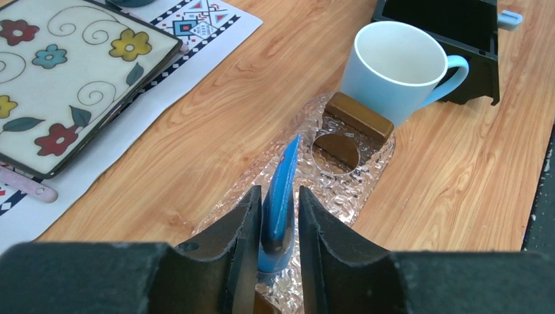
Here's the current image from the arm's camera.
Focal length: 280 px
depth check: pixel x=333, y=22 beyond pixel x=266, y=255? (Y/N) Y
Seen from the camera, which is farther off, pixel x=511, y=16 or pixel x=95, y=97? pixel x=511, y=16
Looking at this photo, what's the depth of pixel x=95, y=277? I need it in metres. 0.032
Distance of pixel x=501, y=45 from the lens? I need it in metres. 0.442
